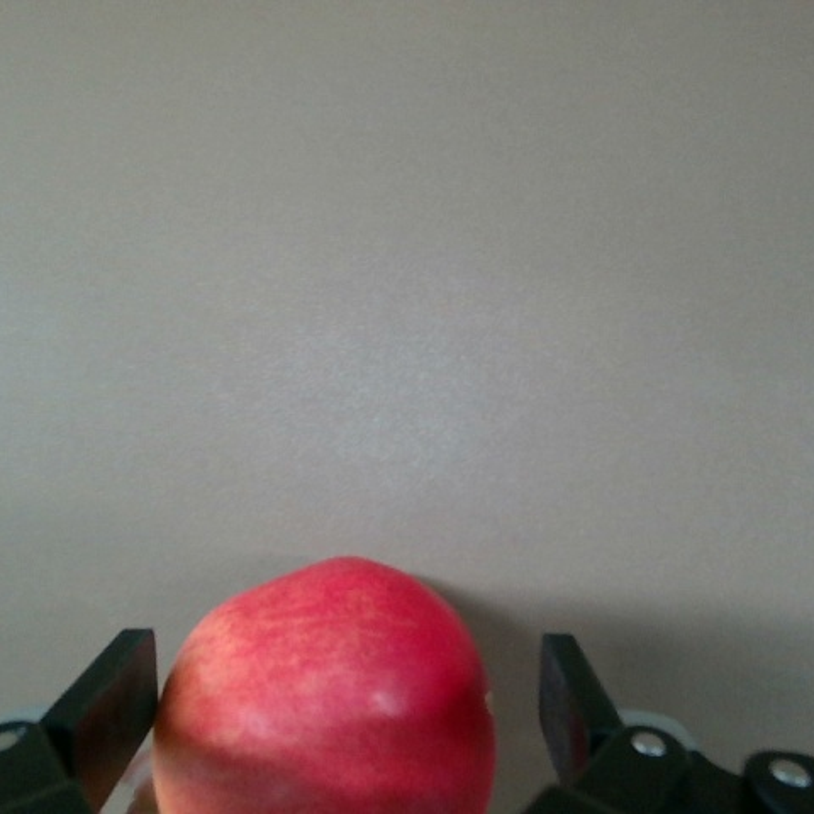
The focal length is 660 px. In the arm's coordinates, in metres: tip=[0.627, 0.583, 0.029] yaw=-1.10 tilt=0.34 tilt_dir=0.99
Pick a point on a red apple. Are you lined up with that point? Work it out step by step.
Red apple: at (328, 694)
Going straight down, the gripper lands at: (354, 648)
Gap right in the image ≈ 0.001 m
Gap up in the image ≈ -0.004 m
Image right, in the arm's axes = (cos(yaw), sin(yaw)) = (cos(-1.10), sin(-1.10)) = (0.454, -0.891)
Image up, in the arm's axes = (-sin(yaw), cos(yaw)) = (0.891, 0.454)
Move = gap right × image right + gap up × image up = 0.001 × (0.454, -0.891) + (-0.004) × (0.891, 0.454) = (-0.003, -0.003) m
Target = tip + move = (0.627, 0.583) + (-0.003, -0.003) = (0.624, 0.580) m
Distance to move = √((-0.003)² + (-0.003)²) = 0.004 m
Lined up (within 0.02 m)? 0.004 < 0.02, so yes
